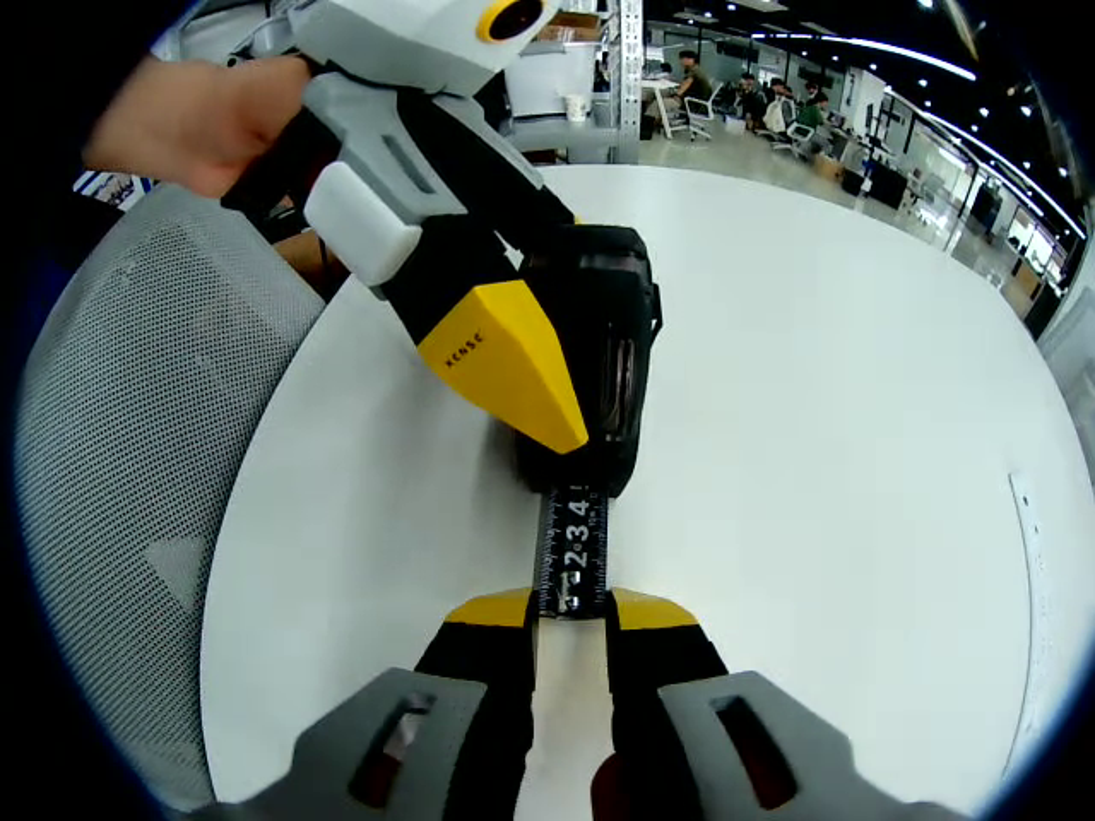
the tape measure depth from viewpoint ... 4.6 in
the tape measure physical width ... 0.9 in
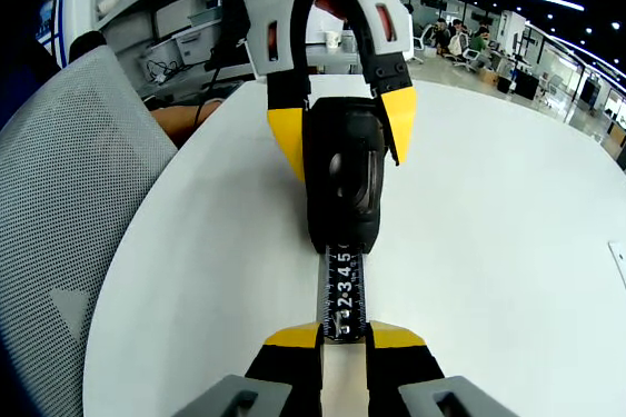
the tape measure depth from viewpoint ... 4.7 in
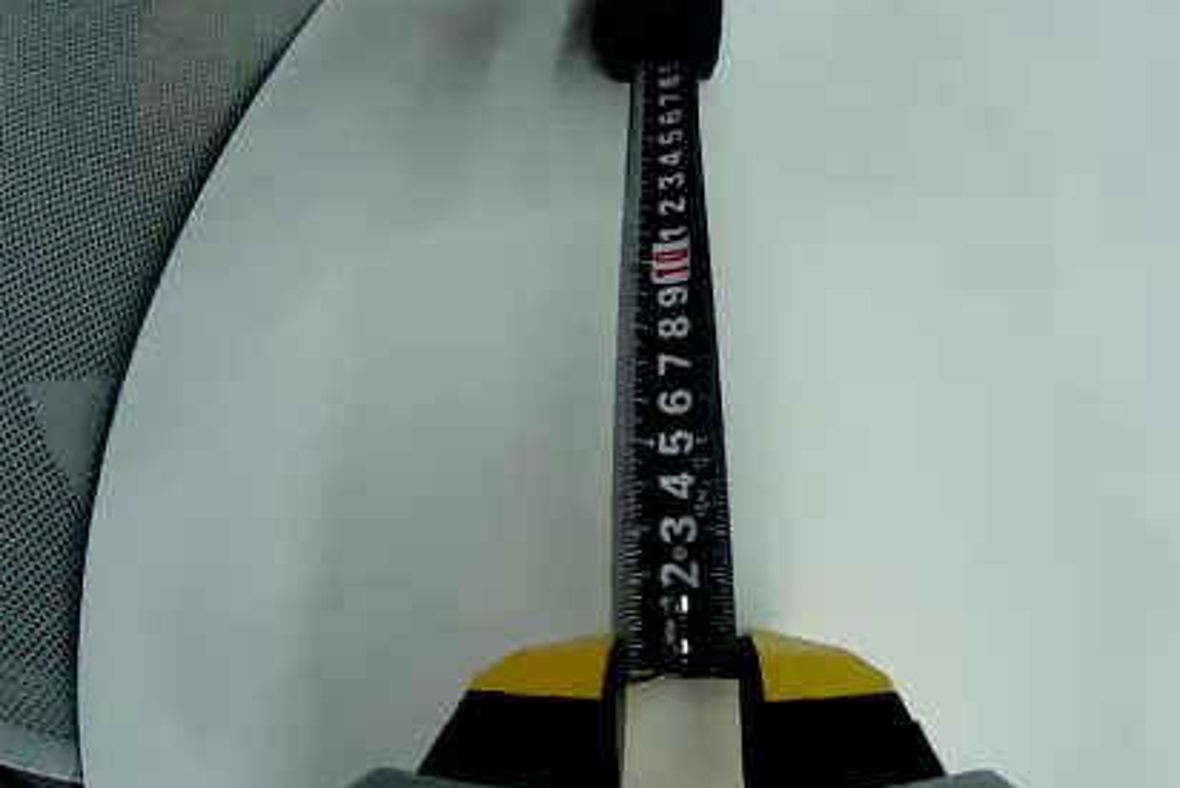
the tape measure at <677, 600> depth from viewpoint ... 4.4 in
